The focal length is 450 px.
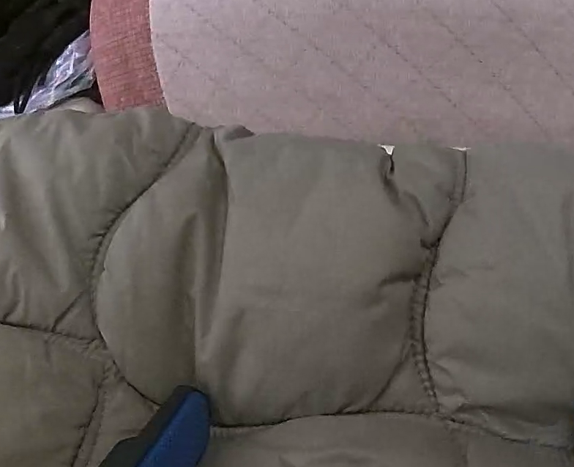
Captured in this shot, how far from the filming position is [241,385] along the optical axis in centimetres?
11.8

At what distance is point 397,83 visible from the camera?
10.95 inches

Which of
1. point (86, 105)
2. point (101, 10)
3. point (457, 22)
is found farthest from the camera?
point (86, 105)

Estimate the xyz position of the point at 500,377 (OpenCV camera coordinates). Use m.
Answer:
(0.055, 0.038, 0.104)

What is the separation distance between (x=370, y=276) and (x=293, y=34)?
21.9 cm

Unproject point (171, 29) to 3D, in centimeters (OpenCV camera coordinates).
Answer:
(-9.3, -14.8, 30.3)

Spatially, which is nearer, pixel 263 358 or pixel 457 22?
pixel 263 358

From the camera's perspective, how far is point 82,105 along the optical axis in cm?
41.5

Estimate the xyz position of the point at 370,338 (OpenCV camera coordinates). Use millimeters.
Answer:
(21, 27, 113)

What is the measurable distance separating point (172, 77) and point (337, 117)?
132 mm

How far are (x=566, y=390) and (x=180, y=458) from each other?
0.102m

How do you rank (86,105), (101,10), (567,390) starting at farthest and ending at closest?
(86,105)
(101,10)
(567,390)

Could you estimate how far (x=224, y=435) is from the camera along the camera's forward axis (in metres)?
0.121

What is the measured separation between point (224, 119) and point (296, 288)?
238 millimetres

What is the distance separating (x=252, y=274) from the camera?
0.122 metres

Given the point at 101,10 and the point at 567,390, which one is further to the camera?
the point at 101,10

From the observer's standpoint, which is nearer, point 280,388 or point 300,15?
point 280,388

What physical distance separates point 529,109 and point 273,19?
0.597 feet

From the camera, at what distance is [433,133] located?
289 millimetres

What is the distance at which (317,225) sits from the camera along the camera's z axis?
0.401 ft

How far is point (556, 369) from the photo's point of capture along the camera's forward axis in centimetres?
9.9

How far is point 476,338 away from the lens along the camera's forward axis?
0.108 m

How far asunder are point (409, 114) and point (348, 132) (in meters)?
0.044
